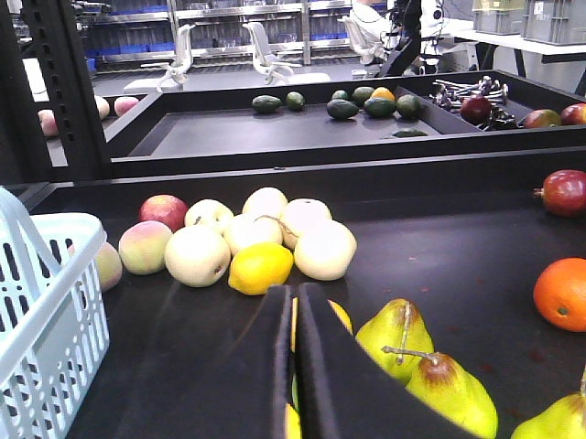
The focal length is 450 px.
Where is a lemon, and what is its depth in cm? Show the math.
Pixel: (261, 265)
Edges: (230, 268), (290, 268)
Apparent size = 290 - 230 = 60 px
Real size ≈ 7.9 cm
Depth = focal length * real size / apparent size = 450 * 7.9 / 60 = 59.2 cm
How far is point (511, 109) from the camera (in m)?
1.364
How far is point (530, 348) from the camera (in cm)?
48.0
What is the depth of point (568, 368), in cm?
45.3
